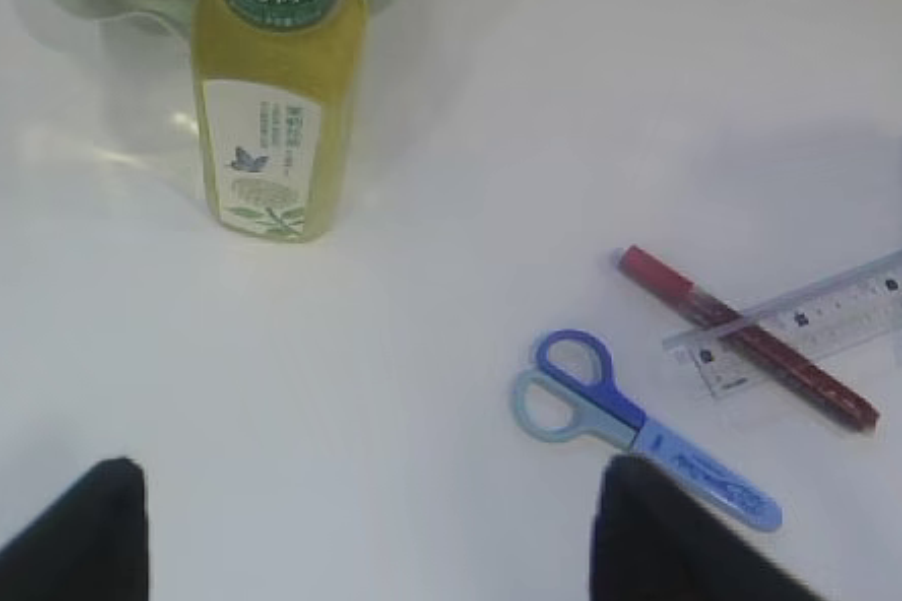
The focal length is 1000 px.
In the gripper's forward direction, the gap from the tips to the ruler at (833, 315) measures 32.1 centimeters.
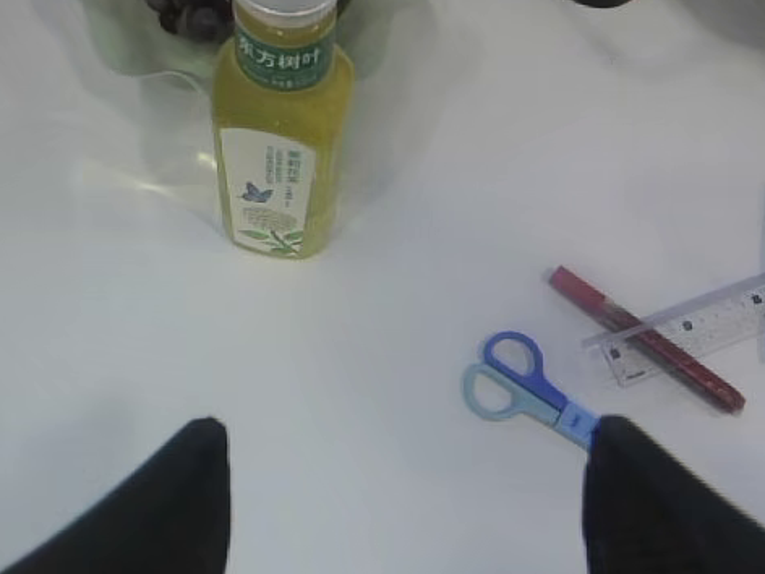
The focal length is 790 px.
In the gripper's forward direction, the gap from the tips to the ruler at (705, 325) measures 33.3 centimeters.
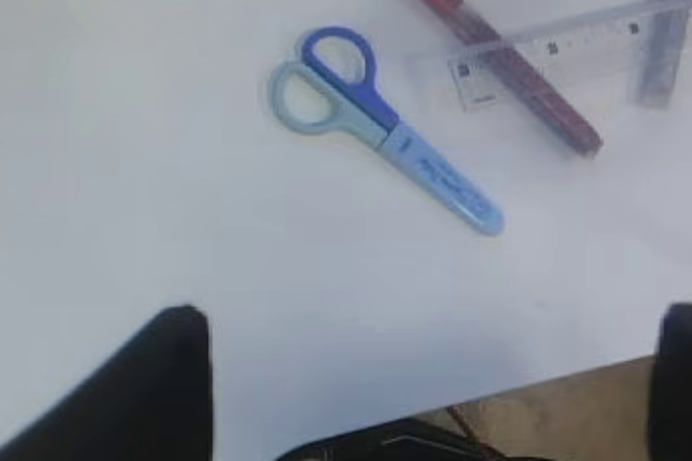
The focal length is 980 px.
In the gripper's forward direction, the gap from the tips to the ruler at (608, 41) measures 37.6 centimeters.
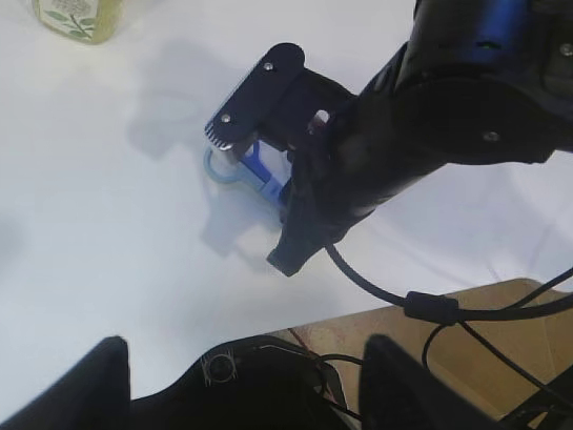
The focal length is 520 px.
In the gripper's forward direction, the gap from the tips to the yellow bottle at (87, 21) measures 29.4 centimeters.
